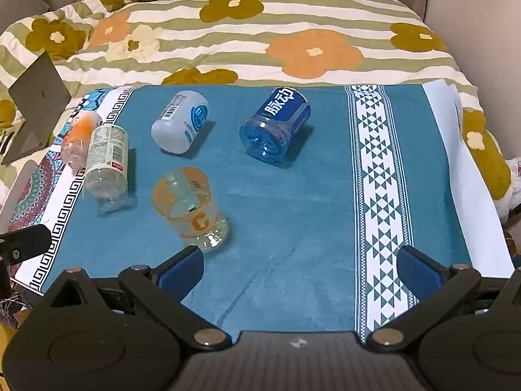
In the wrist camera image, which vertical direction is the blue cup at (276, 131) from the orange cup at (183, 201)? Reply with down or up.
up
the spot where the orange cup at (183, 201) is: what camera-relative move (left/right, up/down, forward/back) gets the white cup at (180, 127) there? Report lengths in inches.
right 2 / down 3 / back 4
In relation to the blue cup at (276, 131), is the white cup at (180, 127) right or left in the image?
left
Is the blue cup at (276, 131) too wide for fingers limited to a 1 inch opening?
yes
